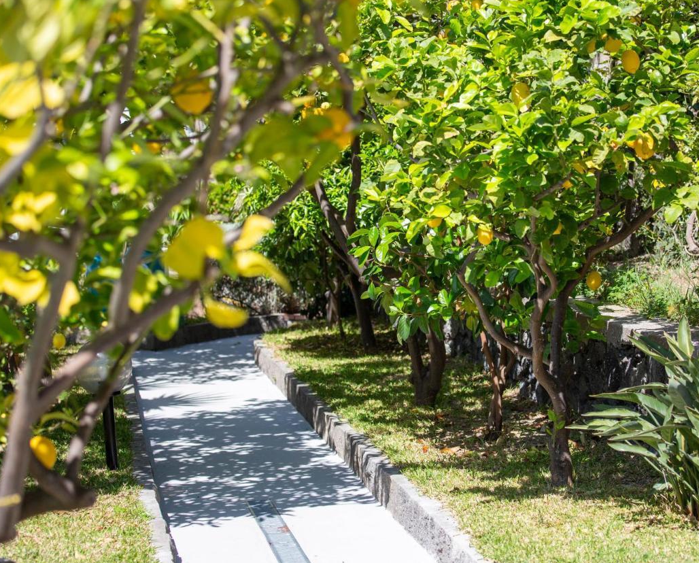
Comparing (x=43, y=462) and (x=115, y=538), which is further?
(x=115, y=538)

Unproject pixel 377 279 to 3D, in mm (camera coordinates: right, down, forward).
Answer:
(246, -21, 7792)

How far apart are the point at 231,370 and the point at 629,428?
277 inches

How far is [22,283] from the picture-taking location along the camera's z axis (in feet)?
5.94

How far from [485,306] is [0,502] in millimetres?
4639

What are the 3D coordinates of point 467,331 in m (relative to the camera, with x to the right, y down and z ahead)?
(1.33, 0.56, 10.08)

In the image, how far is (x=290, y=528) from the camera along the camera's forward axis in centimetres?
567

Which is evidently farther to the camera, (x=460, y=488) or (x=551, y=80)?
(x=460, y=488)

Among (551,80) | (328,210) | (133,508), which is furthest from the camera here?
(328,210)

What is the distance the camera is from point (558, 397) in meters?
5.35

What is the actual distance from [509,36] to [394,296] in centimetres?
210

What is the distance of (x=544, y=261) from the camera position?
193 inches

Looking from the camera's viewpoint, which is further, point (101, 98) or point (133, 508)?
point (133, 508)

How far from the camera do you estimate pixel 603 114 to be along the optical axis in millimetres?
4395

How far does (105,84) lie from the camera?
226 cm

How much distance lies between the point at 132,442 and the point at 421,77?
3755mm

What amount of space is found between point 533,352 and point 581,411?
1.93 metres

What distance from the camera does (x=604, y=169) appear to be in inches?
196

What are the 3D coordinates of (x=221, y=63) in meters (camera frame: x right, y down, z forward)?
(-0.25, -0.43, 1.77)

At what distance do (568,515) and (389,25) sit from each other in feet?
11.0

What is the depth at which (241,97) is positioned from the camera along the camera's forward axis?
2.20 meters

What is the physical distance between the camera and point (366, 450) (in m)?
6.56

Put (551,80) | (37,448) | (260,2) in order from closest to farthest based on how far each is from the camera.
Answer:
(260,2) < (37,448) < (551,80)
